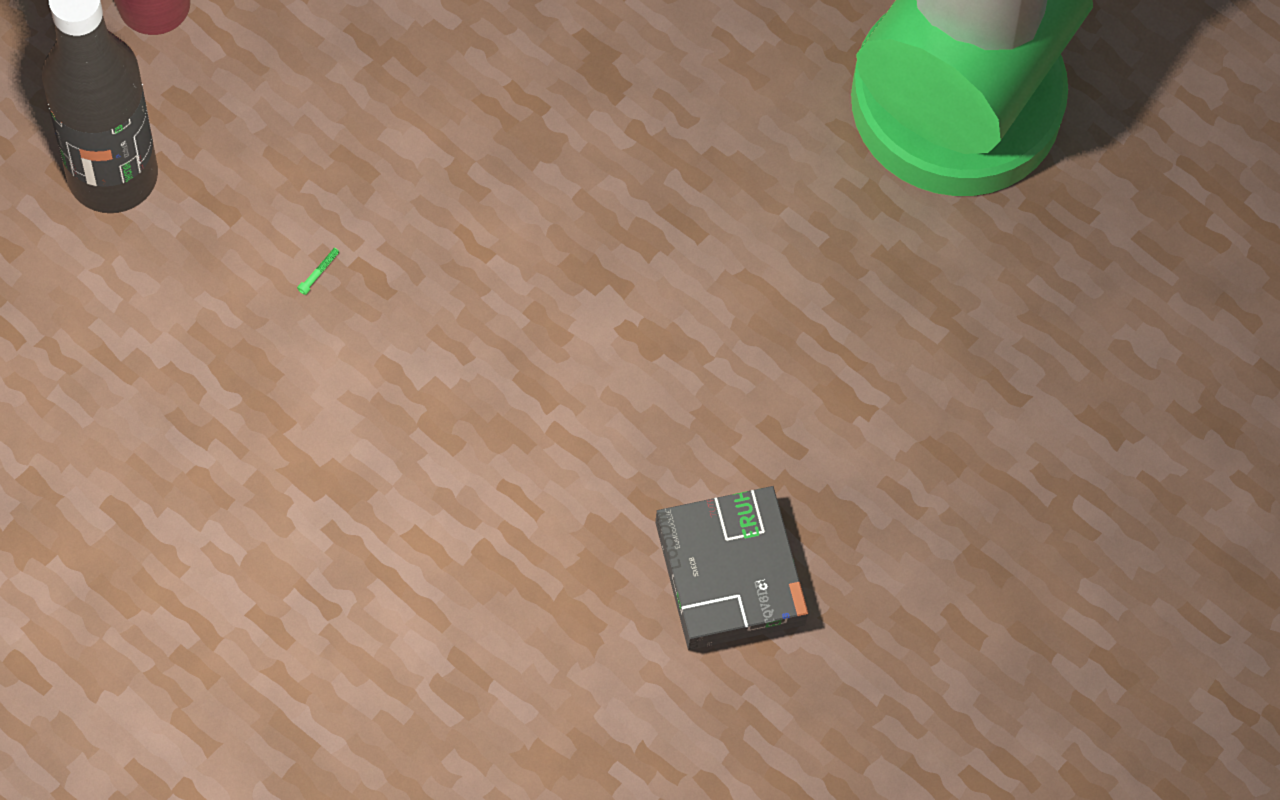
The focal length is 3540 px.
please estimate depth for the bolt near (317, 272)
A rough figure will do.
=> 8 feet.
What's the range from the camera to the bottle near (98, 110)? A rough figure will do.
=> 7 feet.
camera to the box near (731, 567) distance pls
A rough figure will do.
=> 7 feet.
